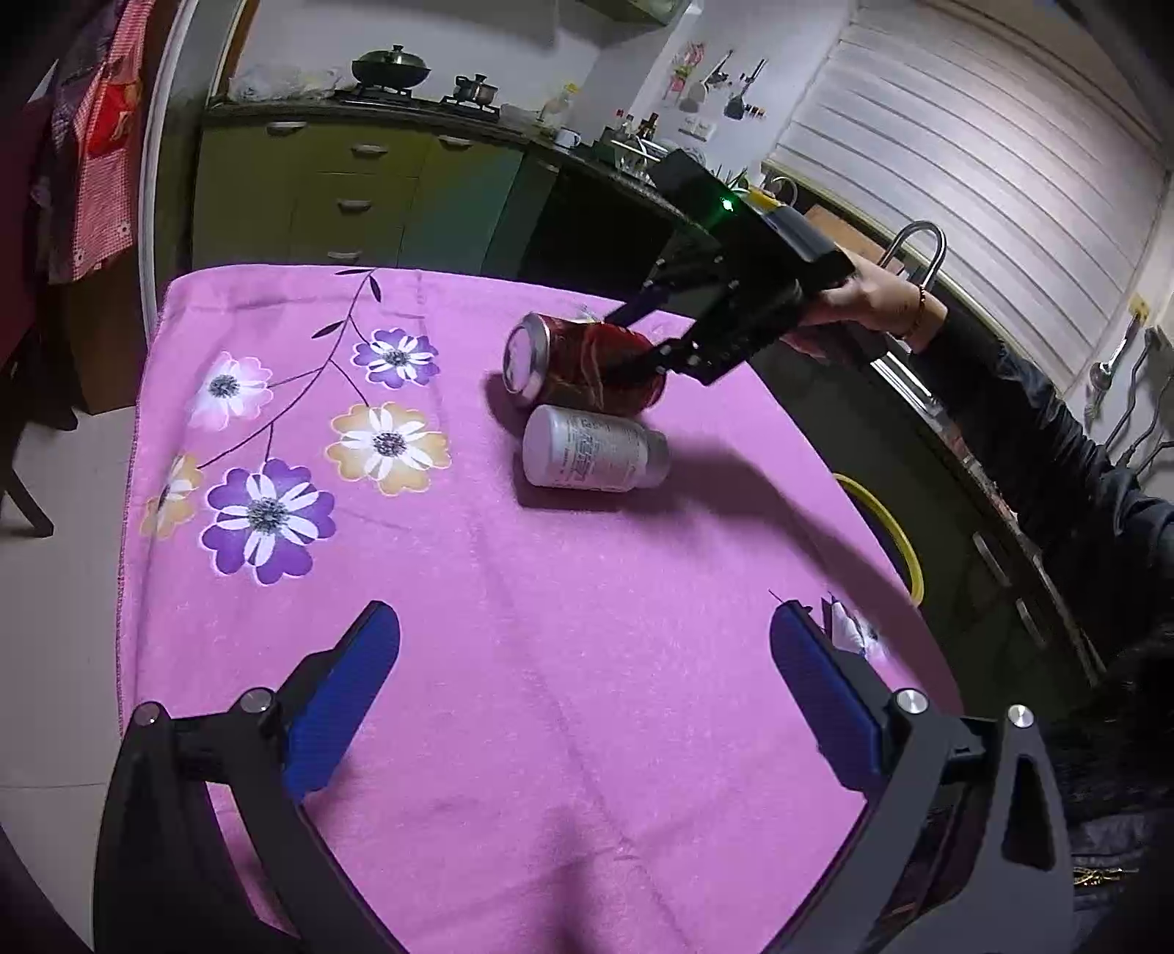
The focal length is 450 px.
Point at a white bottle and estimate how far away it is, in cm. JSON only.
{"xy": [569, 448], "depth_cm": 24.6}
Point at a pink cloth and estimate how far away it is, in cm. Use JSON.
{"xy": [585, 756], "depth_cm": 17.2}
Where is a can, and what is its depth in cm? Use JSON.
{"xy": [556, 359], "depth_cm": 28.1}
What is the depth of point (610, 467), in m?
0.259
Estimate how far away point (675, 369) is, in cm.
26.8
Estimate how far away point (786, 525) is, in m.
0.357
